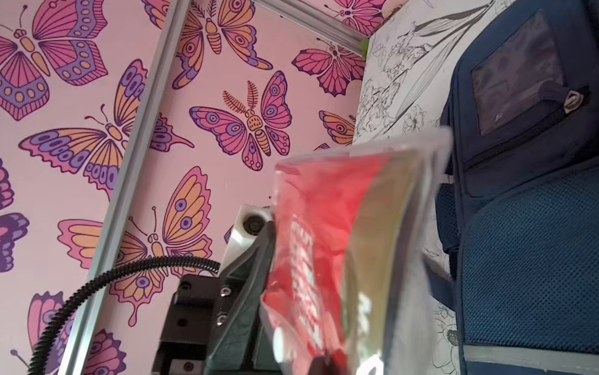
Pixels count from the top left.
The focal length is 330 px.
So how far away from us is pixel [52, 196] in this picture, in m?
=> Approximately 0.583 m
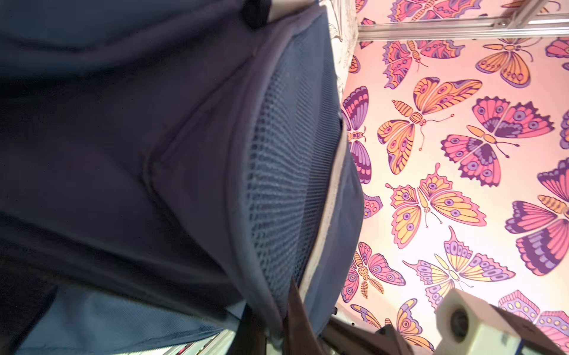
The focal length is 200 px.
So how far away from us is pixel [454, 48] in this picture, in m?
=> Approximately 0.603 m
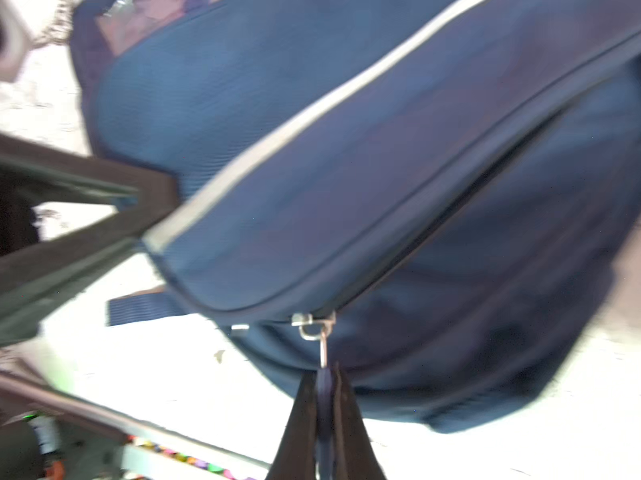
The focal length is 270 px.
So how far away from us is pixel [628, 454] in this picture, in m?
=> Approximately 0.188 m
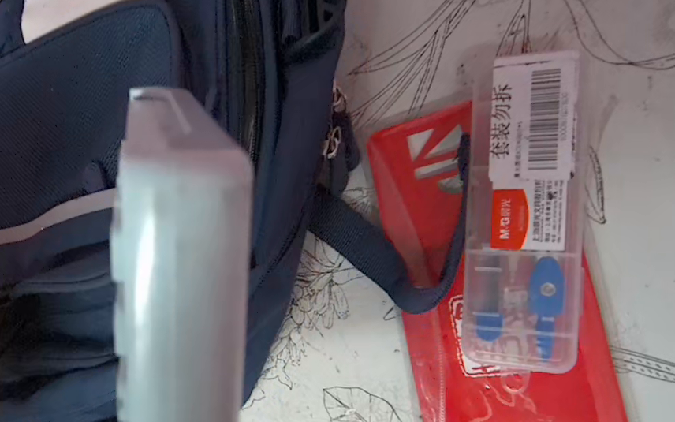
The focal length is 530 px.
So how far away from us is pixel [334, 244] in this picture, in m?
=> Approximately 0.292 m
